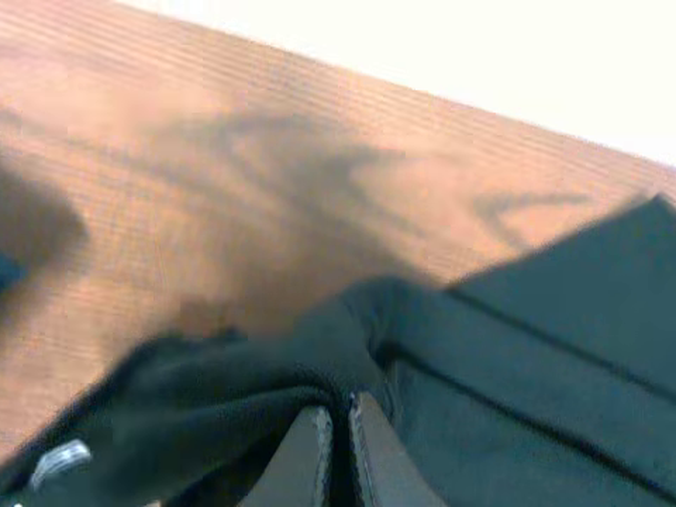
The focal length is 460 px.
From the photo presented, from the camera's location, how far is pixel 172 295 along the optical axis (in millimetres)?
254

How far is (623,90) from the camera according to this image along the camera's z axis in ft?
1.10

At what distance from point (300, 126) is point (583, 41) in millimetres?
200

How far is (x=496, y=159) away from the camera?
349 millimetres

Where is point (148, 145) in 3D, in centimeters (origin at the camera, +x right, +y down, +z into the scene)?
(-11.8, -6.7, 28.4)

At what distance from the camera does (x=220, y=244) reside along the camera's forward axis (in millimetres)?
272

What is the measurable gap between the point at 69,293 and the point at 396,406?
0.19 m

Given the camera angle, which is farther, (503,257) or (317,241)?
(503,257)

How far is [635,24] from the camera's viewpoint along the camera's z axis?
0.949 ft

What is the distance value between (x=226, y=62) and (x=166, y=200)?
0.12 m

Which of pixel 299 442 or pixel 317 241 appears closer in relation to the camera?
pixel 299 442

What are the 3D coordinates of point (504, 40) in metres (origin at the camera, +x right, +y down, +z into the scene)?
(0.115, -0.147, 0.313)

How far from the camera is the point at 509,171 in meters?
0.35

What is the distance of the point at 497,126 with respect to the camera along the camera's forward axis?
36.3 cm

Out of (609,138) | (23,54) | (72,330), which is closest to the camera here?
(72,330)

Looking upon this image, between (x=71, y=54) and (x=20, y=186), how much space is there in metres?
0.10

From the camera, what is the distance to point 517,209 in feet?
1.10
